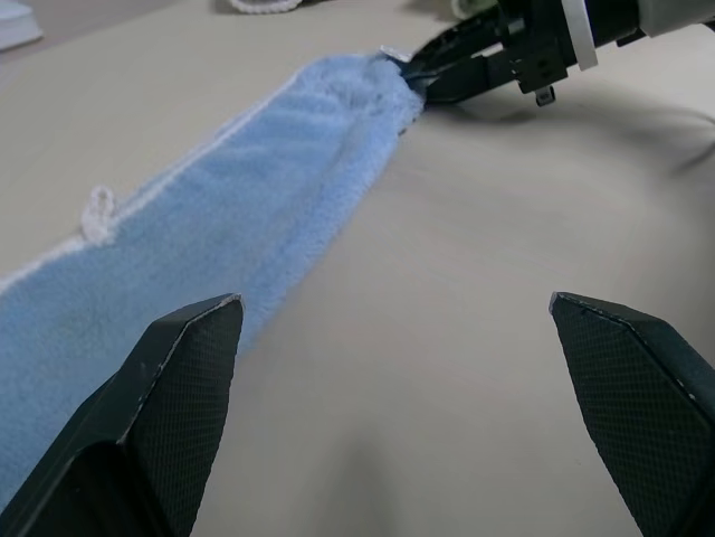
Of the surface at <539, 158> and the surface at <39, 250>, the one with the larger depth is the surface at <539, 158>.
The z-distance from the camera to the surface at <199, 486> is 7 cm.
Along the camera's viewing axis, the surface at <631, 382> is 7 cm out.
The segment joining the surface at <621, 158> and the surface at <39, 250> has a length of 31 cm.
